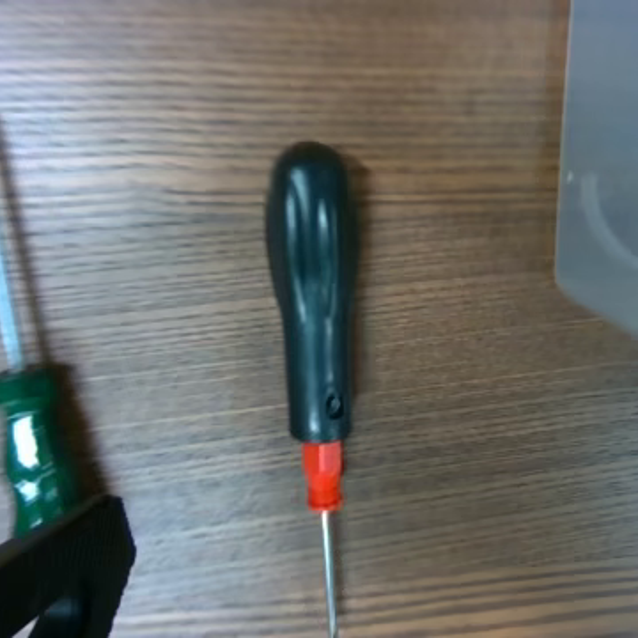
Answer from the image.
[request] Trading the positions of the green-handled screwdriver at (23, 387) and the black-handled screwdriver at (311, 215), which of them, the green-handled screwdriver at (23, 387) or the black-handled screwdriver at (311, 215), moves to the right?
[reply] the green-handled screwdriver
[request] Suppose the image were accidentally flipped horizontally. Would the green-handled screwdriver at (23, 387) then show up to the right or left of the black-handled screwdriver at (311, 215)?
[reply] right
